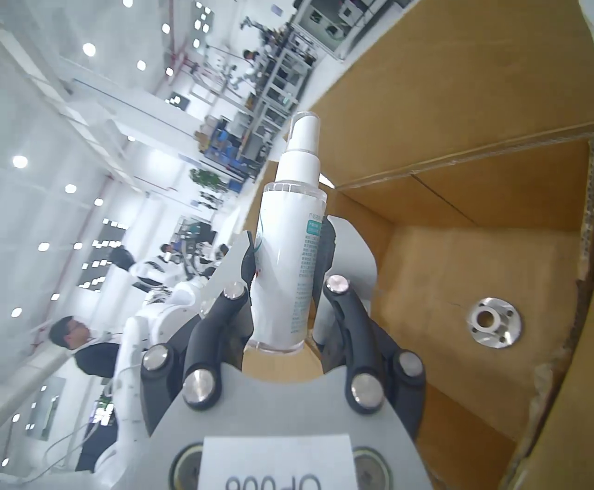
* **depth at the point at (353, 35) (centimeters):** 271.2
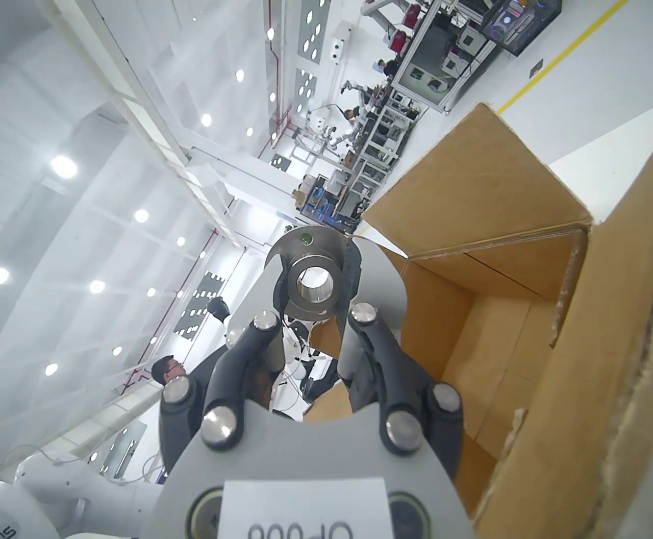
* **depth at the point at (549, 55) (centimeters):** 149.2
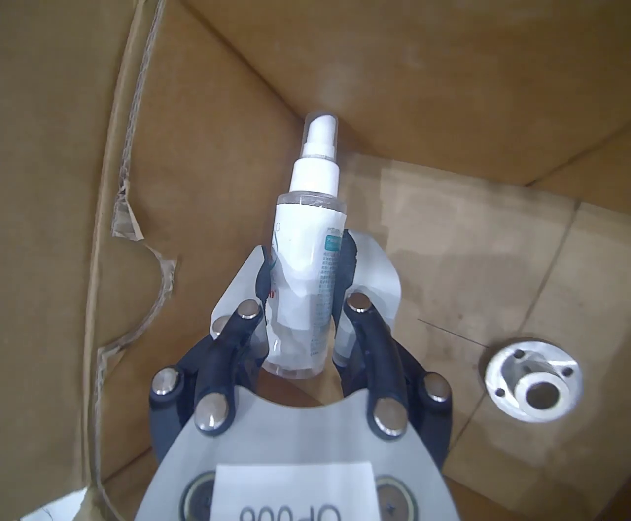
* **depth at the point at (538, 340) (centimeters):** 14.5
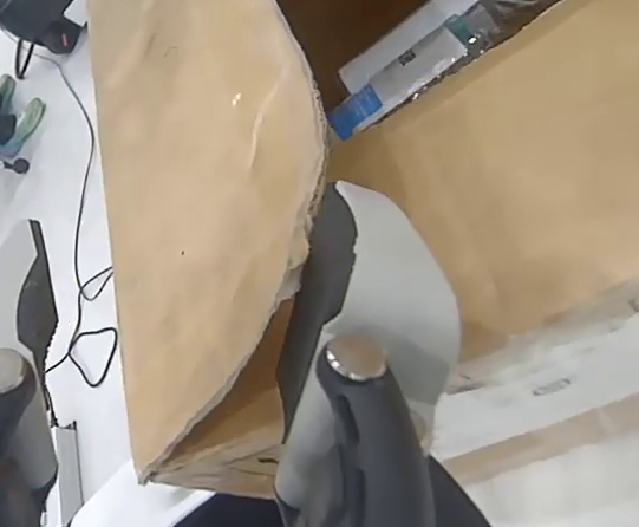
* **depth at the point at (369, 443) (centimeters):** 7.7
